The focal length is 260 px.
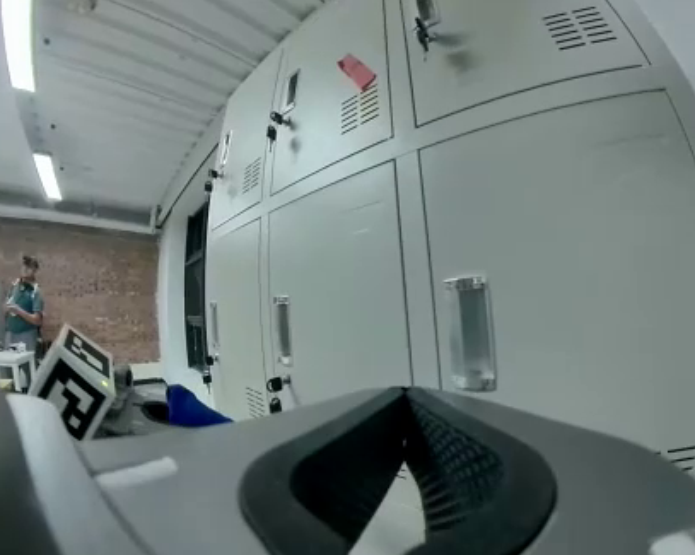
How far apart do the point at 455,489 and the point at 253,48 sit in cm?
220.3

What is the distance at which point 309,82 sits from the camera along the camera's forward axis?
408mm

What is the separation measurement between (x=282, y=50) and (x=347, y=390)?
73.4 cm

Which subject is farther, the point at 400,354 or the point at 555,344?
the point at 400,354

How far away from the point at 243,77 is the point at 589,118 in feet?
7.485

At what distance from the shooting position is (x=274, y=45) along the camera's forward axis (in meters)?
1.383

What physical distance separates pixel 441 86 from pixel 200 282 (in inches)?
139.19

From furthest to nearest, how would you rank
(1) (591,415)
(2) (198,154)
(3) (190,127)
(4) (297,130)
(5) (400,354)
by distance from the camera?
(2) (198,154) > (3) (190,127) > (4) (297,130) > (5) (400,354) > (1) (591,415)

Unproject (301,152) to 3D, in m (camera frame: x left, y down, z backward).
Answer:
(0.080, -0.200, -0.400)

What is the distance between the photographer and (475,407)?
0.082 metres

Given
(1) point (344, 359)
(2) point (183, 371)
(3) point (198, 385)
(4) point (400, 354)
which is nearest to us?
(4) point (400, 354)

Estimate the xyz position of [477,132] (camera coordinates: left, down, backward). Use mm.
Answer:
(-124, -146, -212)

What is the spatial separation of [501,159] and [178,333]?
4108 millimetres

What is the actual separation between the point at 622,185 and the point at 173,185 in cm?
411.0

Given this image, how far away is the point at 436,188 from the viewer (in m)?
0.242

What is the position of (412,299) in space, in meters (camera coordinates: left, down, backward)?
(-0.065, 0.023, -0.256)

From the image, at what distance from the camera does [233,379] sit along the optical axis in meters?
0.528

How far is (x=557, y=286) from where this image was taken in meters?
0.164

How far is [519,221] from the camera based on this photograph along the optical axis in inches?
7.32

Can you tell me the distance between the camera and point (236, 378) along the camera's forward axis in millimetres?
517

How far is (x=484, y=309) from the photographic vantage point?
8.11 inches

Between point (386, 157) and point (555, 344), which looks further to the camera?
point (386, 157)

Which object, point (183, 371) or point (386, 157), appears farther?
point (183, 371)
